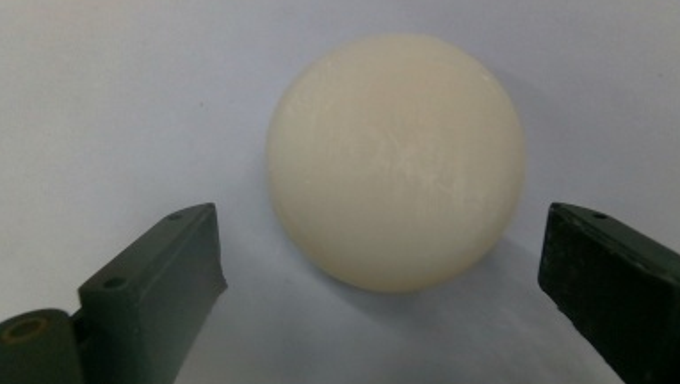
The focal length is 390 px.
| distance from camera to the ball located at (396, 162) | 3.6 inches |
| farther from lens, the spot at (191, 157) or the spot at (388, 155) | the spot at (191, 157) |
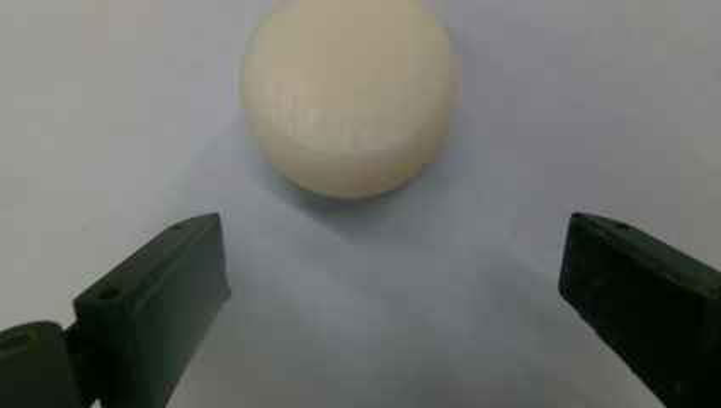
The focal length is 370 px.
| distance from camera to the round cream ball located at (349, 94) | 4.0 inches |
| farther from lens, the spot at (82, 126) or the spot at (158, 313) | the spot at (82, 126) |
